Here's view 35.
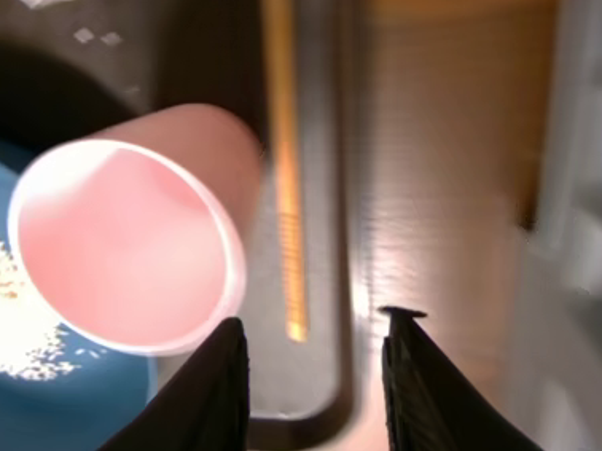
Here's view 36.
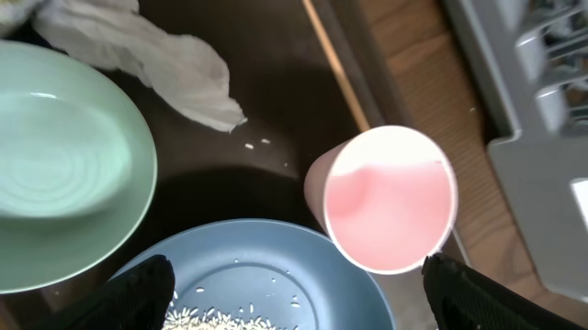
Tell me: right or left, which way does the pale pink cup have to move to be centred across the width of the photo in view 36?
Left.
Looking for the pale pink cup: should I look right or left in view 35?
Left.
